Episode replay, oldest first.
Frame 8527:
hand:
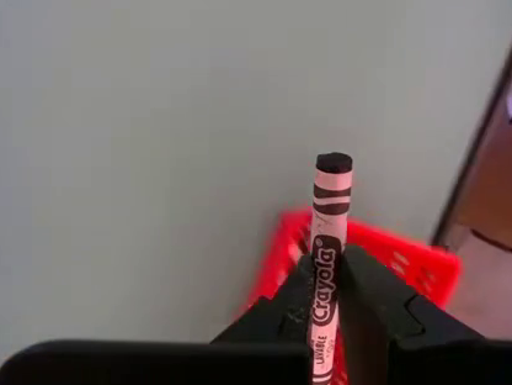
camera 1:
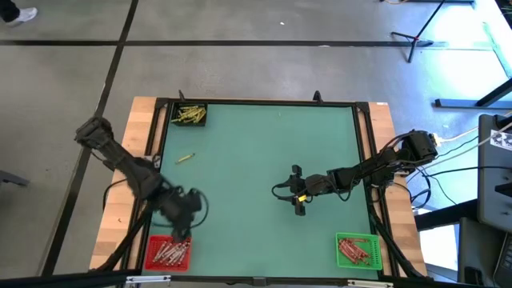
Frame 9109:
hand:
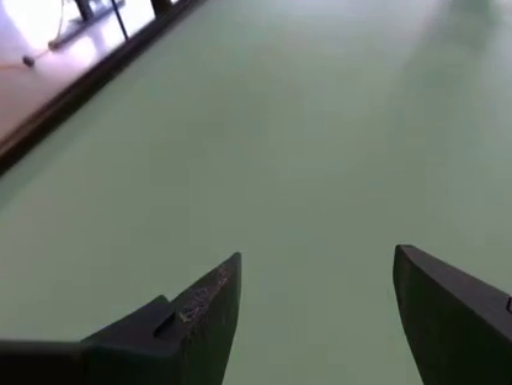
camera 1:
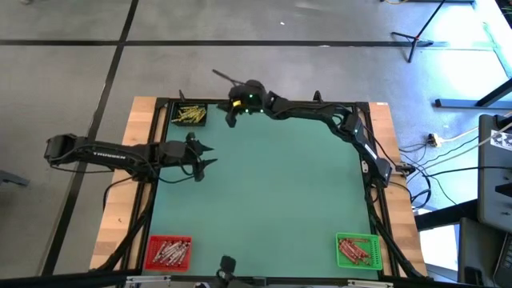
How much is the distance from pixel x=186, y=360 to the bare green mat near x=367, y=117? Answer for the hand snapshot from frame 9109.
Best guess: 30.7 cm.
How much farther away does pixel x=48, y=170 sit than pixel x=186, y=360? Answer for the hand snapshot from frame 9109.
My estimate is 27.3 cm.
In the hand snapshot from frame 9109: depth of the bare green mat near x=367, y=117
Close to 33.7 cm.
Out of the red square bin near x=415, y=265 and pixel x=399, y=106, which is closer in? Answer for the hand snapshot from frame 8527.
The red square bin near x=415, y=265, I think.
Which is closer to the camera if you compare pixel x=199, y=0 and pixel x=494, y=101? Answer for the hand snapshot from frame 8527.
Pixel x=199, y=0 is in front.
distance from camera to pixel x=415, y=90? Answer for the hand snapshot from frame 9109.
35.6 cm, roughly.
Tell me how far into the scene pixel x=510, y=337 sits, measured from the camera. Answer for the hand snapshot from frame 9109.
Estimated at 5.7 cm.
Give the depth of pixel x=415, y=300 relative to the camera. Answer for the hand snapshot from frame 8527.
7.0 cm or so.
